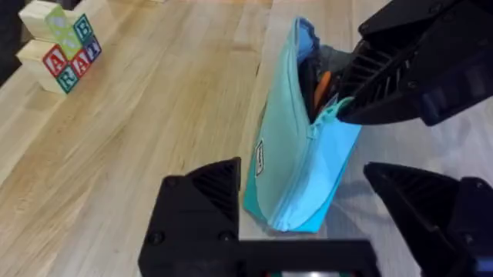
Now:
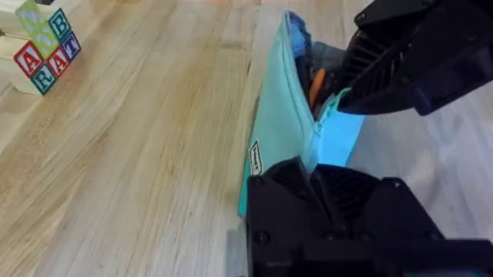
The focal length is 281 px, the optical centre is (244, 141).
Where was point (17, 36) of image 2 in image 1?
[45, 40]
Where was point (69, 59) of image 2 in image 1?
[91, 61]
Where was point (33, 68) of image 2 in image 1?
[59, 68]
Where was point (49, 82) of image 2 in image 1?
[72, 82]
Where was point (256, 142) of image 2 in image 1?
[262, 142]
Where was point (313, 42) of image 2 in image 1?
[321, 46]
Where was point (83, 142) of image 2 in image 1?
[102, 138]
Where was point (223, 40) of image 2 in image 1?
[234, 43]
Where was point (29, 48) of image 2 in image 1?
[56, 50]
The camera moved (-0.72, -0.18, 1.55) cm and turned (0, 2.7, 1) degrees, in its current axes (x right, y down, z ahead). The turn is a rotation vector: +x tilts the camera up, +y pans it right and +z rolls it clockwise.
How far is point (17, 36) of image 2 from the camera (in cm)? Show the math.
Same point in image 1: (45, 40)
Lens distortion: small
With the camera's turn undone = (45, 40) rotated by (0, -2.7, -1) degrees = (23, 40)
Parallax in x = 23 - 17 = 6 px, too small to triangulate
Estimated depth ~ 29.4 cm
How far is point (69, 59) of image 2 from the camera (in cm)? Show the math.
Same point in image 1: (91, 61)
Lens distortion: small
With the camera's turn undone = (91, 61) rotated by (0, -2.7, -1) degrees = (72, 62)
Parallax in x = 72 - 69 = 3 px, too small to triangulate
Estimated depth ~ 36.0 cm
